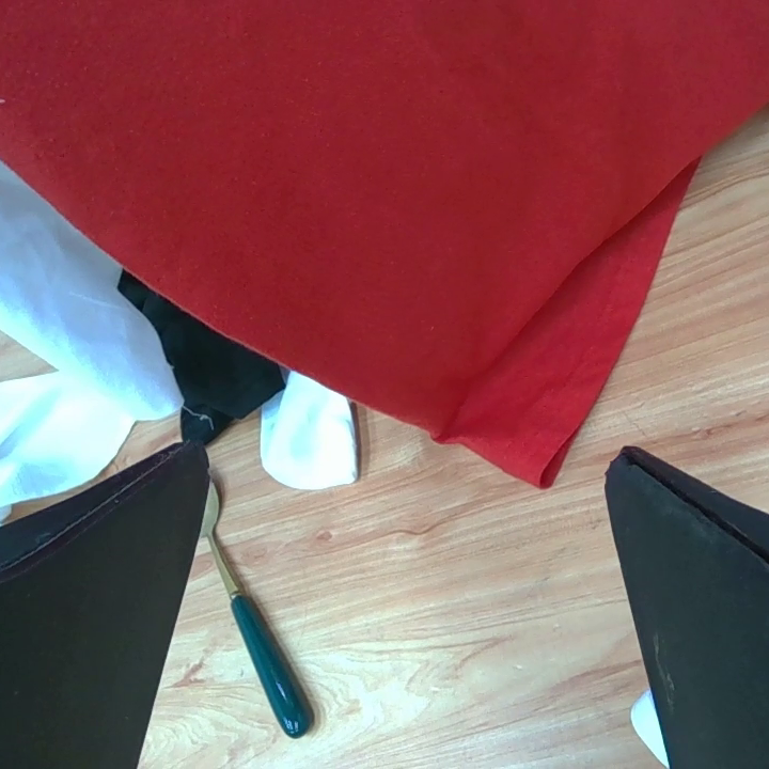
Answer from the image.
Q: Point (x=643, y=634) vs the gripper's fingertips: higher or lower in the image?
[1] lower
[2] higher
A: 1
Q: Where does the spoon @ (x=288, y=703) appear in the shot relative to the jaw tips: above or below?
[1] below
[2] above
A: 1
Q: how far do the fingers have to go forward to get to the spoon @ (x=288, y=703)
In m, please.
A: 0.013 m.
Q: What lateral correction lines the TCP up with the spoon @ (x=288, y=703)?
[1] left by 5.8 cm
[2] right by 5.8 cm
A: 1
